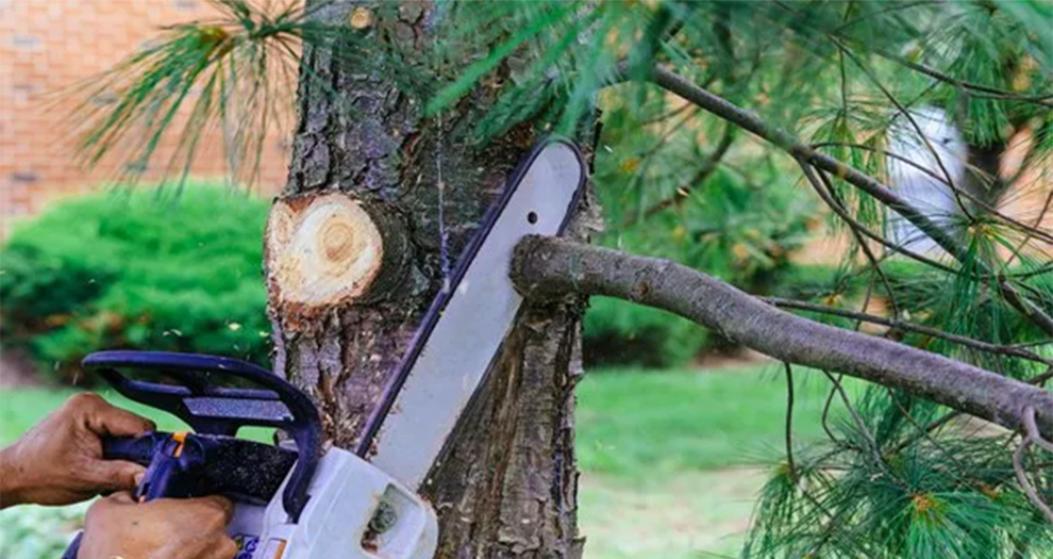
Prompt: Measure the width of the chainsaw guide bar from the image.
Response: 0.07 meters

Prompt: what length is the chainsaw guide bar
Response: 0.34 meters

